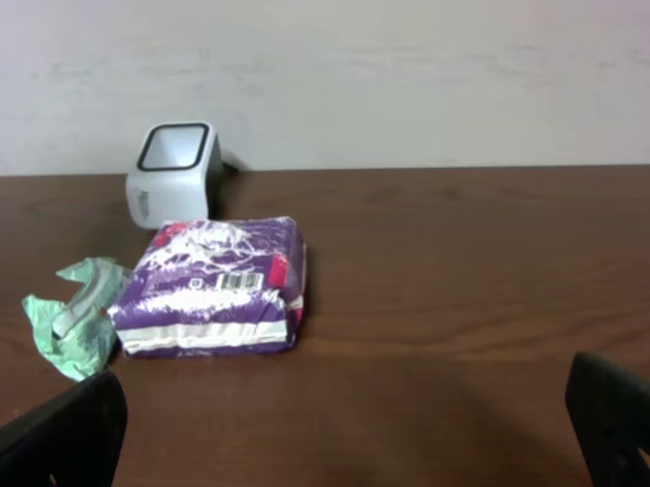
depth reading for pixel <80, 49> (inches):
22.1
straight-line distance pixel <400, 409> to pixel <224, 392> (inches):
4.7
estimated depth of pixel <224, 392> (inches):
11.9
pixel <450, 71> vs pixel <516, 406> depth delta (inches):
10.2
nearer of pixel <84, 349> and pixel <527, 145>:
pixel <84, 349>
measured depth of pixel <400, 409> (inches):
11.1
